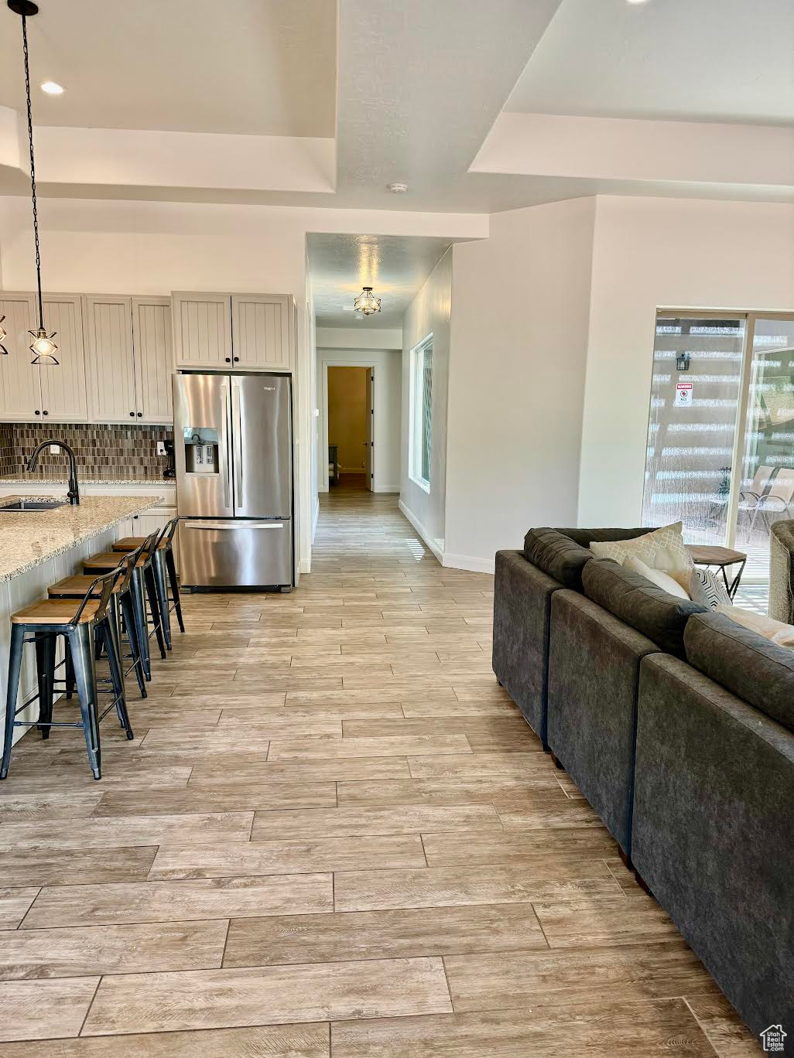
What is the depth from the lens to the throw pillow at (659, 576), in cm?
279.3
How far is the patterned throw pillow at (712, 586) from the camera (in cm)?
275.2
